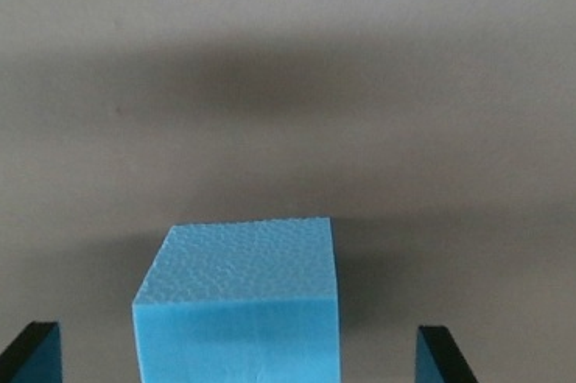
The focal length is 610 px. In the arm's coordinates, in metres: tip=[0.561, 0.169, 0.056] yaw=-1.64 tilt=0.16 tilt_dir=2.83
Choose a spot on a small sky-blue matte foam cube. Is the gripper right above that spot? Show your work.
Small sky-blue matte foam cube: at (234, 309)
Where the gripper would land: (240, 337)
Error right in the image ≈ 0.000 m
Error up in the image ≈ 0.013 m
Image right, in the arm's axes = (cos(yaw), sin(yaw)) = (cos(-1.64), sin(-1.64)) = (-0.069, -0.998)
Image up, in the arm's axes = (-sin(yaw), cos(yaw)) = (0.998, -0.069)
Move = error right × image right + error up × image up = 0.000 × (-0.069, -0.998) + 0.013 × (0.998, -0.069) = (0.013, -0.001) m
Goal = tip + move = (0.561, 0.169) + (0.013, -0.001) = (0.574, 0.168) m
Distance to move = √(0.013² + (-0.001)²) = 0.013 m
Lined up (within 0.02 m)? 0.013 < 0.02, so yes
